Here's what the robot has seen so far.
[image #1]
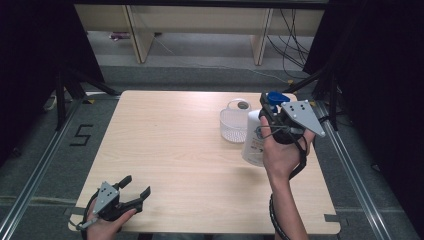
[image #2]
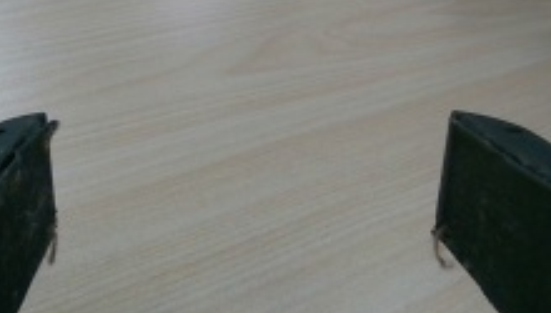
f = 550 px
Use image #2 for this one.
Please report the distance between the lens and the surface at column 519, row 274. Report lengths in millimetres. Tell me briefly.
Depth: 87 mm.
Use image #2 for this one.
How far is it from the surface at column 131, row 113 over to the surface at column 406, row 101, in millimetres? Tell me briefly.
Around 133 mm.
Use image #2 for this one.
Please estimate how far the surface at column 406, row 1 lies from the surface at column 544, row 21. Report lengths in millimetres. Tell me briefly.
roughly 93 mm
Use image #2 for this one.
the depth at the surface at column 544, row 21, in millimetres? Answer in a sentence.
I'd say 384 mm.
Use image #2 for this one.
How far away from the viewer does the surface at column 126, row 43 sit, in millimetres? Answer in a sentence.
It's 272 mm away.
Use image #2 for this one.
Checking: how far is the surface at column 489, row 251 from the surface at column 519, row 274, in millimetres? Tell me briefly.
Around 7 mm, point to point.
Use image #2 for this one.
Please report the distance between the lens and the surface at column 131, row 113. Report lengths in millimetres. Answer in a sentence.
I'd say 226 mm.
